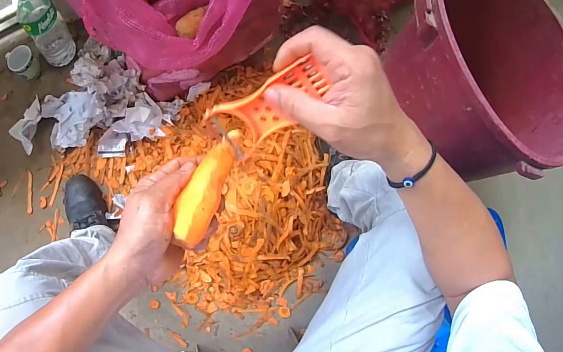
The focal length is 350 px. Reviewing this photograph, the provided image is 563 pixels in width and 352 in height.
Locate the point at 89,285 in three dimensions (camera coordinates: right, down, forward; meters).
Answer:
(-0.169, 0.107, 0.271)

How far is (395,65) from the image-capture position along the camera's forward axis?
2.085 feet

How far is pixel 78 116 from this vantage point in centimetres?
77.0

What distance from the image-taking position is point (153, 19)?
21.27 inches

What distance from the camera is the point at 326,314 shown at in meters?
0.46

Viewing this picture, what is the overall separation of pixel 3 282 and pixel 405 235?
0.49 m

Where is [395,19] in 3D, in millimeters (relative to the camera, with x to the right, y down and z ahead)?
(403, -505, 1041)

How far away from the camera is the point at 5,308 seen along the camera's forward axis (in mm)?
277

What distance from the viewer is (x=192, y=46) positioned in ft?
1.97

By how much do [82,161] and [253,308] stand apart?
23.31 inches

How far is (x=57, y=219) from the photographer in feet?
2.57

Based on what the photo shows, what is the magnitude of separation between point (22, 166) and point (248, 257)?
68.0cm

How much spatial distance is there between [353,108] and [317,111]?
27mm

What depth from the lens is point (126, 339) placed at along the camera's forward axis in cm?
39.6

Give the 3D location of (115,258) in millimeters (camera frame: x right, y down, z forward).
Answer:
(-143, 78, 276)

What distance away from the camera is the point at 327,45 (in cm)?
24.1
